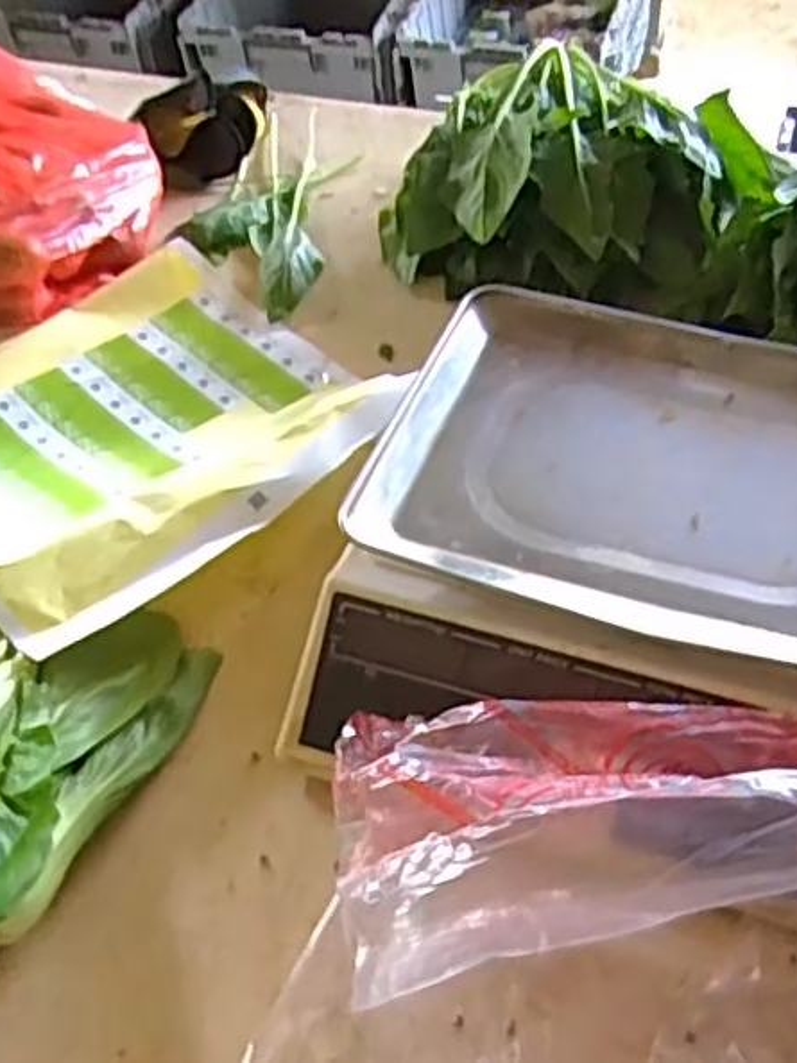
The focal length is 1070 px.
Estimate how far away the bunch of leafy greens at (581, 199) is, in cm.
86.5
